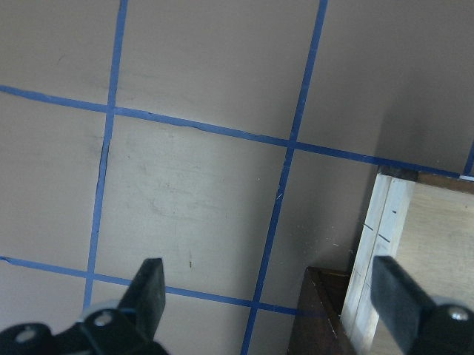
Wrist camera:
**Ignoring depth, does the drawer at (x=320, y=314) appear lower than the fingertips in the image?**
Yes

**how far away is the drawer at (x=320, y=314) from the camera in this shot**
Around 393 millimetres

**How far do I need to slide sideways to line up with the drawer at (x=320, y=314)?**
Right by 72 millimetres

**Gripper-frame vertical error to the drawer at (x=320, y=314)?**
Down by 164 millimetres

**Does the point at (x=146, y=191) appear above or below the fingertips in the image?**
Above

